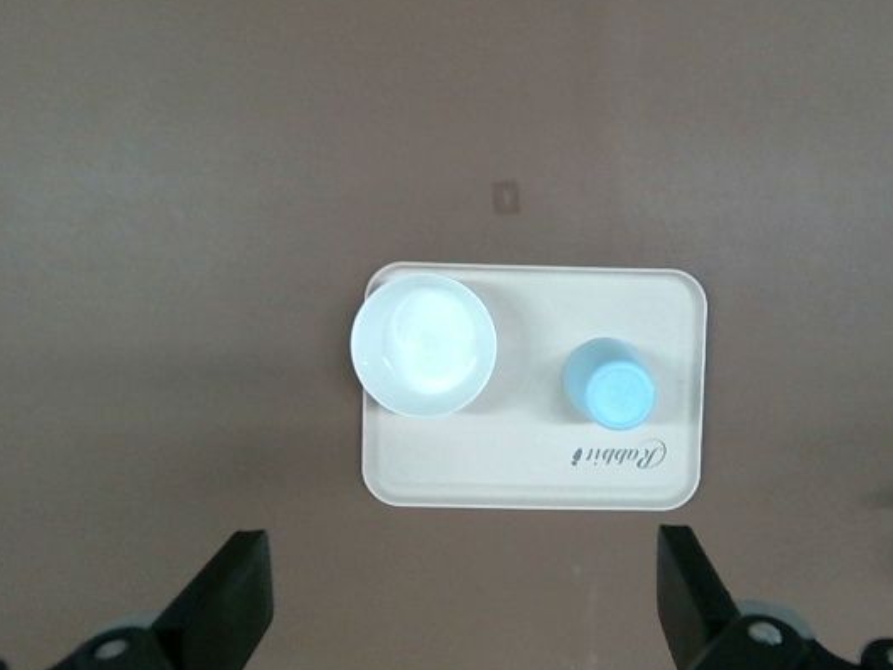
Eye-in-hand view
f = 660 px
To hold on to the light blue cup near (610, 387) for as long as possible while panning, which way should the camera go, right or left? Right.
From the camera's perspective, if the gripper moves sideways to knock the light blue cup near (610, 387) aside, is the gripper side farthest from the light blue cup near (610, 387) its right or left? Left.
